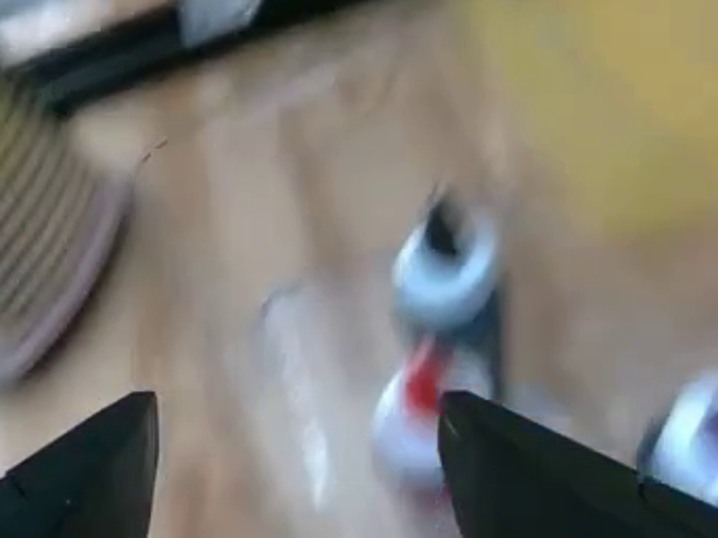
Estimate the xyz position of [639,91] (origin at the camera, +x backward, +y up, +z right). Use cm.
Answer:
(-37.0, 8.8, 13.7)

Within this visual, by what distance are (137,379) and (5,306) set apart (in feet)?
0.238

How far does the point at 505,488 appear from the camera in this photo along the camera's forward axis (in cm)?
8.8

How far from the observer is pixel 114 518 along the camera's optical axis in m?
0.074

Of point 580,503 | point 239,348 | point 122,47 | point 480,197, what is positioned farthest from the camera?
point 122,47

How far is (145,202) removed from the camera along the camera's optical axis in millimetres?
391

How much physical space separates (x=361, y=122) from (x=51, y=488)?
1.143 ft

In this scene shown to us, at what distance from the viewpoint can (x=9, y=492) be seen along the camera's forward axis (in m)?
0.064

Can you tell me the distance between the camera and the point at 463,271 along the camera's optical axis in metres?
0.202

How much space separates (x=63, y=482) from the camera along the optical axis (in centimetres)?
6.7

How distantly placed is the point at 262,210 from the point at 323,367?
106 mm

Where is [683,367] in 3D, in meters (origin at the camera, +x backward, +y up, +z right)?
(-0.279, -0.038, 0.120)

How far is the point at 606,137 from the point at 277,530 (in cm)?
24.2

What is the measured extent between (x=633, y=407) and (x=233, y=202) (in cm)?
22.0

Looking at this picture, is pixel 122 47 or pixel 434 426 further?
pixel 122 47

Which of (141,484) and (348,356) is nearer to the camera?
(141,484)

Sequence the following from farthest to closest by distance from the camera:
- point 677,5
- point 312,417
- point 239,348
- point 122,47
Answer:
point 122,47
point 677,5
point 239,348
point 312,417

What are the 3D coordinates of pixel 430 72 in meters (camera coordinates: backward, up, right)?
(-0.410, 0.113, 0.039)

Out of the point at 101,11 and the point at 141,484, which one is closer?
the point at 141,484

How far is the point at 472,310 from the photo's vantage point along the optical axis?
206 millimetres

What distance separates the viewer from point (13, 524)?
0.058 metres

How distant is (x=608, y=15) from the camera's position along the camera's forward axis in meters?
0.408

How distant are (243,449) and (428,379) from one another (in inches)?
5.52
